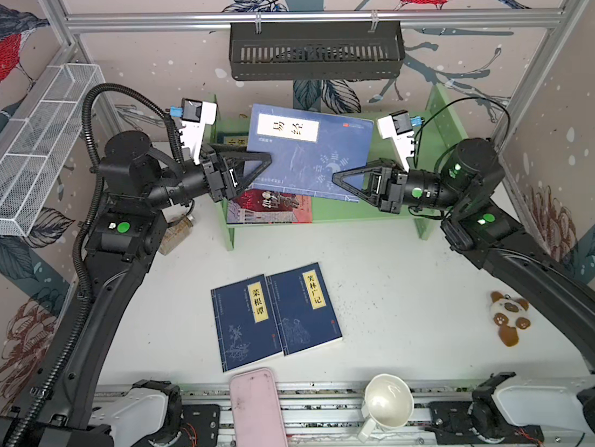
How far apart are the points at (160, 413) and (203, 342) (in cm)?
22.6
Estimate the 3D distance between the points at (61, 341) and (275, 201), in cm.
56.1
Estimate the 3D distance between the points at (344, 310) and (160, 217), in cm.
53.4
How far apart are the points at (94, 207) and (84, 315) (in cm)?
14.6
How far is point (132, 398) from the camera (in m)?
0.592
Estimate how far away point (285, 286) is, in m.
0.921
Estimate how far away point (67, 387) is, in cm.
39.6
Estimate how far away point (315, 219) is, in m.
0.898
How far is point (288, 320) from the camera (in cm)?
86.8
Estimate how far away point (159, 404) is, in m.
0.620
